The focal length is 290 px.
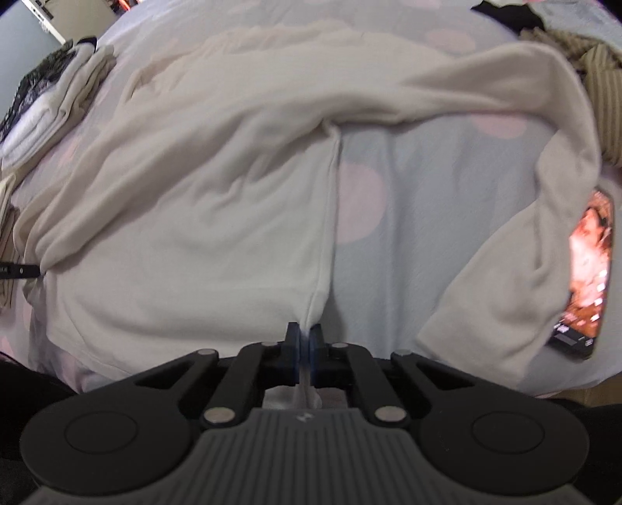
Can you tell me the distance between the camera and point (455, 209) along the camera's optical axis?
8.30 inches

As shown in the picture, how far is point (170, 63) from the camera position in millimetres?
403

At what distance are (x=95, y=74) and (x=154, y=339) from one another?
697mm

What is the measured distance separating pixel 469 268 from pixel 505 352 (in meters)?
0.07

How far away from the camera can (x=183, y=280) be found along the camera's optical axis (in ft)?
0.77

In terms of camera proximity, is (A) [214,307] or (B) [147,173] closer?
(A) [214,307]

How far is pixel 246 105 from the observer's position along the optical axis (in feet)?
0.84

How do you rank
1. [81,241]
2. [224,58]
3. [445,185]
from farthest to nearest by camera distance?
[224,58]
[81,241]
[445,185]

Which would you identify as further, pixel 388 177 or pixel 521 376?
pixel 388 177

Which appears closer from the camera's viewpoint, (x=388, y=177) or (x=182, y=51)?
(x=388, y=177)

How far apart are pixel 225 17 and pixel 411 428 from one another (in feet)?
2.28

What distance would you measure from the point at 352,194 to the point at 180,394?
0.21 meters

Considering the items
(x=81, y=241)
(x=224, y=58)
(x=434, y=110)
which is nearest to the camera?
(x=434, y=110)

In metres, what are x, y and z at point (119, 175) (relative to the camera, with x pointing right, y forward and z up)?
(-0.229, 0.292, 0.105)

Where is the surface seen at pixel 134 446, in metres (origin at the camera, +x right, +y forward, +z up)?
(-0.035, 0.042, -0.038)

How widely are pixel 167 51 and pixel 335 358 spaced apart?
0.65 m

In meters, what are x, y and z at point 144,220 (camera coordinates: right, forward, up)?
(-0.177, 0.279, 0.045)

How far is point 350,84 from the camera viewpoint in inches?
10.68

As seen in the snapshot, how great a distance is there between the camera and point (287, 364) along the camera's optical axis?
0.09 meters

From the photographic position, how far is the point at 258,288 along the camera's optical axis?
8.10 inches

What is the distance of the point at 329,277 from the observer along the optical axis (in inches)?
8.47

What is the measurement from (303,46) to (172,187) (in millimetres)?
263

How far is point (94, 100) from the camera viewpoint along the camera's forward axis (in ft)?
1.51
